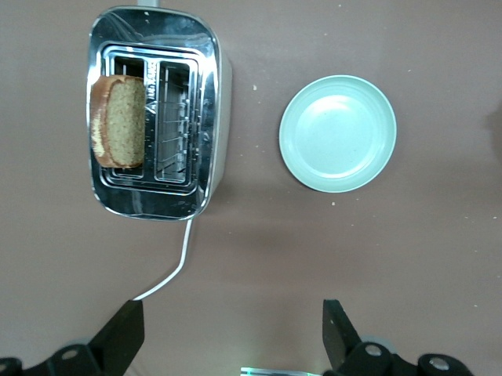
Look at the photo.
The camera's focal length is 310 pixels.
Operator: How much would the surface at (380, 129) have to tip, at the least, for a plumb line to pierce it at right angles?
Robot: 21°.
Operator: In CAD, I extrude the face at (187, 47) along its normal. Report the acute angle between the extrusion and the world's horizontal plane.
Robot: 86°.
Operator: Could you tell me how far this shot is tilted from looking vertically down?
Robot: 13°.
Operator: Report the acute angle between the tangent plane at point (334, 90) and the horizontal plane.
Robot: 22°.
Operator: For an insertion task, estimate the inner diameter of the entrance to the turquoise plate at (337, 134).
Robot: 18.6 cm.
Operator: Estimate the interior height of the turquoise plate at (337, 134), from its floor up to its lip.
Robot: 1.7 cm.
